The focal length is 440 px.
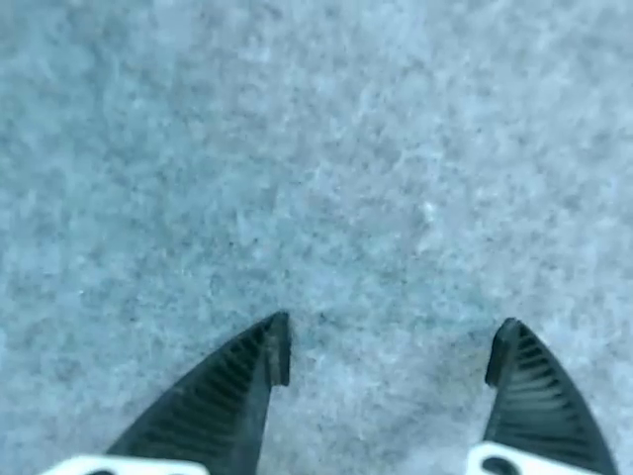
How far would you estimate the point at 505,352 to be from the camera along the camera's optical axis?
0.341ft

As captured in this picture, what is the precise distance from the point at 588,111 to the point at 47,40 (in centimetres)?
13.8

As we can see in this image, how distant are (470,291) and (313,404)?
53mm

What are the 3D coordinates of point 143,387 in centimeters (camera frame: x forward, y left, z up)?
(11.8, 4.9, -3.9)

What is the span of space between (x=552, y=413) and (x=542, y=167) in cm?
6.4

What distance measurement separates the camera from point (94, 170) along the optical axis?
0.11 m

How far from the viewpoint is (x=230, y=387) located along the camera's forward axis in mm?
94

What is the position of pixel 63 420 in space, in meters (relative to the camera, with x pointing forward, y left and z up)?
(0.118, 0.070, -0.048)

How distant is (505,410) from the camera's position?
0.09 metres

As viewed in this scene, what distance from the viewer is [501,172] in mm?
118

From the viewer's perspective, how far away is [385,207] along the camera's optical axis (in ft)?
0.39

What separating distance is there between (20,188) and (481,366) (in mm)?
129

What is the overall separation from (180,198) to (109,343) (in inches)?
1.67

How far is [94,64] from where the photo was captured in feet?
0.36

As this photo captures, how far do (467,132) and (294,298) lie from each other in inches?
2.48

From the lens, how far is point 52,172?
0.364ft

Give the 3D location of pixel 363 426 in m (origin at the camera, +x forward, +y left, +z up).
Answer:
(0.124, -0.010, -0.052)

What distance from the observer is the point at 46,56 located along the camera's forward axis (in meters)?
0.11
